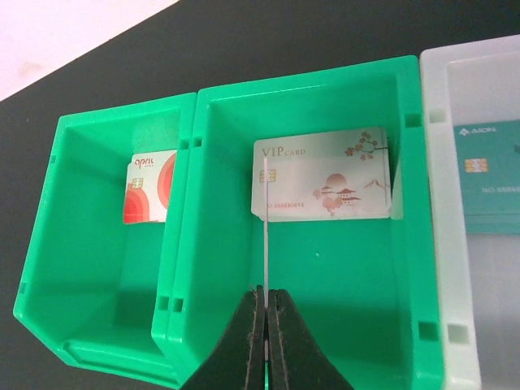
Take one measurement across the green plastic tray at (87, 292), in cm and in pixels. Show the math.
Actual size ≈ 18.1 cm
Edge pixels: (94, 369), (111, 108)
Size in pixels = √((111 - 94)² + (369 - 108)²) = 262 px
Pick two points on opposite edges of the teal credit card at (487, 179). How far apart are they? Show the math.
Actual size ≈ 6.4 cm
Edge pixels: (487, 123), (487, 232)
Size in pixels = 232 - 123 = 109 px
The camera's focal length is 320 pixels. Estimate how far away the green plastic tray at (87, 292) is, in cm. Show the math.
Distance from the camera = focal length × actual size / size in pixels = 320 × 18.1 / 262 = 22.1 cm
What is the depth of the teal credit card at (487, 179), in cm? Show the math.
Distance from the camera = focal length × actual size / size in pixels = 320 × 6.4 / 109 = 18.8 cm
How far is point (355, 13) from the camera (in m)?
0.26
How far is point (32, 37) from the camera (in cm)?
36.9
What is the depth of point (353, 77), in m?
0.16
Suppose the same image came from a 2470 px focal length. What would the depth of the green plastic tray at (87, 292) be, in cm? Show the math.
Distance from the camera = focal length × actual size / size in pixels = 2470 × 18.1 / 262 = 170.6 cm
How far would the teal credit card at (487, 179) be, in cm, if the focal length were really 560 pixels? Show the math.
Distance from the camera = focal length × actual size / size in pixels = 560 × 6.4 / 109 = 32.9 cm
